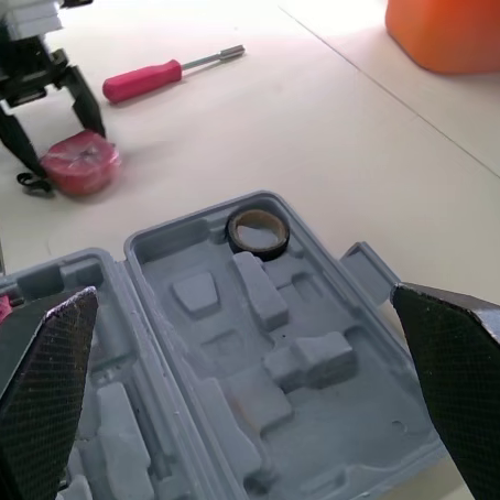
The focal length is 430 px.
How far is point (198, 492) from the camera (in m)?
0.192
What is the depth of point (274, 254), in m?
0.292
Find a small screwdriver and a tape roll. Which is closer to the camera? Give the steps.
Small screwdriver: at (134, 83), depth ~ 43.0 cm
Tape roll: at (257, 231), depth ~ 30.7 cm
Depths: 30.7 < 43.0
Closer to the camera: tape roll
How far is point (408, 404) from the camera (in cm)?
22.6
